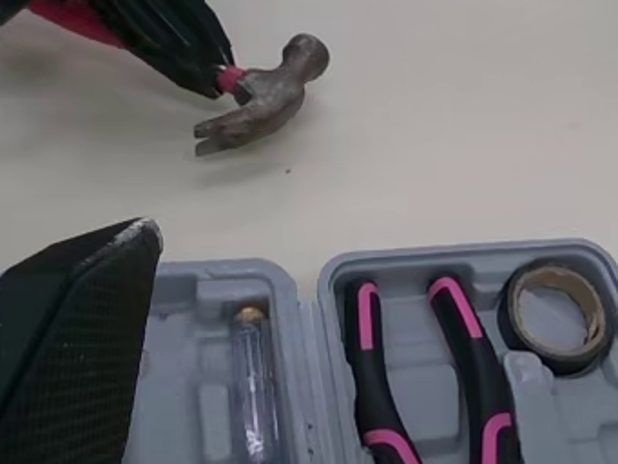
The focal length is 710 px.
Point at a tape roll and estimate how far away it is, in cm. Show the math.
Pixel: (537, 274)
Endpoints: (504, 287), (607, 346)
Span in pixels = sqrt((607 - 504)**2 + (346 - 287)**2) = 119 px
Real span ~ 4.3 cm
Distance from the camera = focal length * real span / span in pixels = 710 * 4.3 / 119 = 25.7 cm
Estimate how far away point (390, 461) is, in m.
0.22
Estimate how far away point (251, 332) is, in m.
0.24
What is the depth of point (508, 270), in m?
0.27
